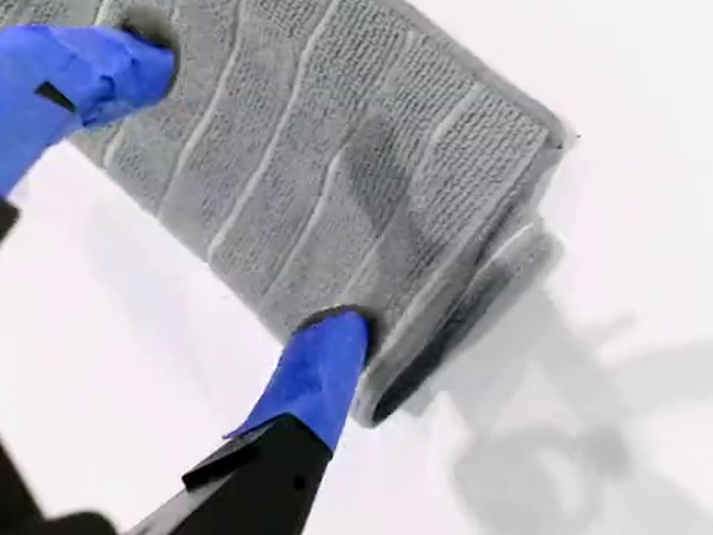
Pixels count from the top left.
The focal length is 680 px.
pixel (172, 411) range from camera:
28.3 cm.
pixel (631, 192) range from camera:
16.9 cm.
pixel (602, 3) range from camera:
15.8 cm.
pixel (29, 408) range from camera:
33.5 cm.
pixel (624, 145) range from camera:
16.7 cm.
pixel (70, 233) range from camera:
27.6 cm.
